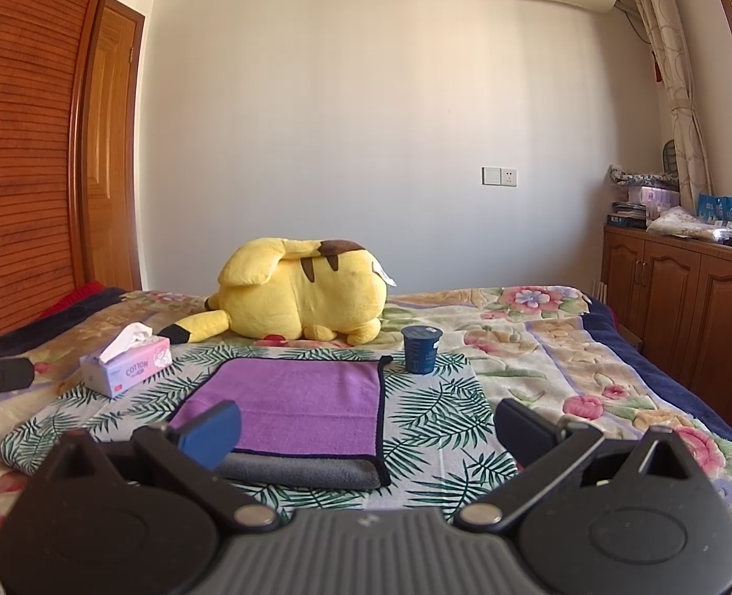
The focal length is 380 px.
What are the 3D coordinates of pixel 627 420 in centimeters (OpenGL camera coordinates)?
(38.9, -17.9, -45.4)

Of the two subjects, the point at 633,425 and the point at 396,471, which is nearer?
the point at 396,471

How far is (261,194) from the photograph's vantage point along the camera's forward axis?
1.80 m

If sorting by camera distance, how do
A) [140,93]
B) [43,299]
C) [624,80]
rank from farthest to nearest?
1. [140,93]
2. [624,80]
3. [43,299]

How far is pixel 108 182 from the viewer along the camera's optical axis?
62.46 inches

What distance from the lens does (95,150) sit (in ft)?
4.76

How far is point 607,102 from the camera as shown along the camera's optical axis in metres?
1.51

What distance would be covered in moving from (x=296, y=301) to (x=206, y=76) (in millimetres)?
1600

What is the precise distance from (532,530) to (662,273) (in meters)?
1.61

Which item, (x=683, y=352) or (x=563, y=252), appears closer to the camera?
(x=683, y=352)

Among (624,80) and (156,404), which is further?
(624,80)

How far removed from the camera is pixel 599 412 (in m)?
0.49

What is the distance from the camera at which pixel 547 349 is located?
2.425ft

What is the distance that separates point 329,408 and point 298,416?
4.4cm

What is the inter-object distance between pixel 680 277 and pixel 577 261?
685 millimetres

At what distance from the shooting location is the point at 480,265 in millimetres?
1791

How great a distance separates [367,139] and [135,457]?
70.72 inches

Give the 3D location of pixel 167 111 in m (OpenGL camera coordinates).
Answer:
(-1.077, 1.020, -1.716)

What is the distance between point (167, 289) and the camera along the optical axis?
1.97 metres

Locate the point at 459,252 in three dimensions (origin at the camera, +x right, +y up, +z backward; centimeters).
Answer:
(44.2, 21.6, -178.4)

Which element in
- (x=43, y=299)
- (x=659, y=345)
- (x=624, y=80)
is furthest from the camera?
(x=624, y=80)

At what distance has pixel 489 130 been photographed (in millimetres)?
1629

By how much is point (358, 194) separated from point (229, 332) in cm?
112.4
